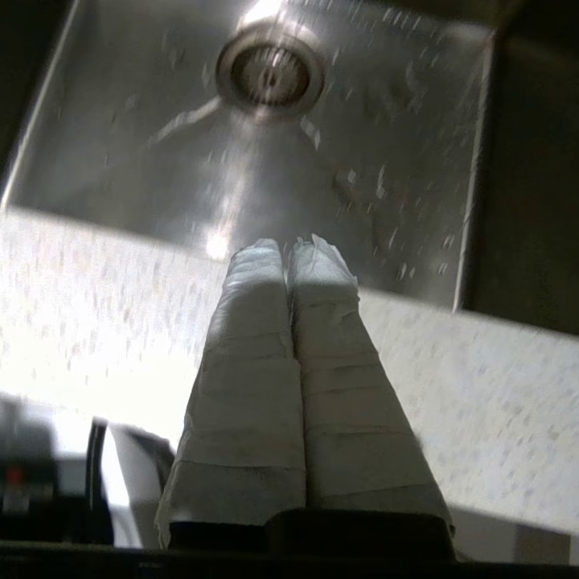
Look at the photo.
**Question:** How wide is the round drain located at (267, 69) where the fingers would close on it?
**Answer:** 11.7 centimetres

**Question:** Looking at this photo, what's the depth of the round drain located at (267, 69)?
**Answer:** 56.8 centimetres

